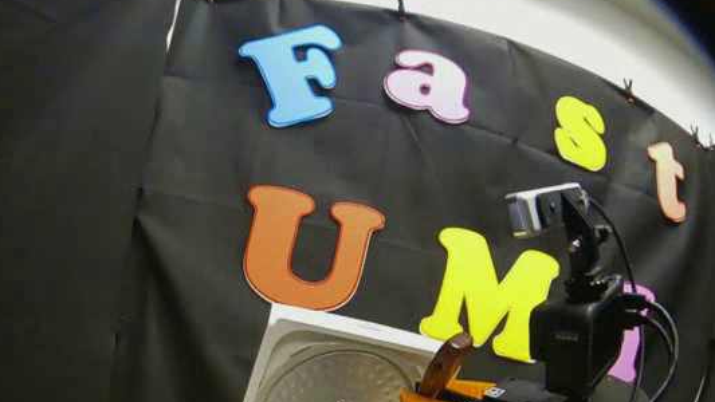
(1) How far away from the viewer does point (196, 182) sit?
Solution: roughly 0.979 m
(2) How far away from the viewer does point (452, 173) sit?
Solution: roughly 1.049 m
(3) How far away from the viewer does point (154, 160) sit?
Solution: roughly 0.978 m
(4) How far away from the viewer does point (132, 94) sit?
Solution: roughly 0.908 m
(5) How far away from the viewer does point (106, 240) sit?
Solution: roughly 0.816 m
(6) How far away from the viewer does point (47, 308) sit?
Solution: roughly 0.638 m
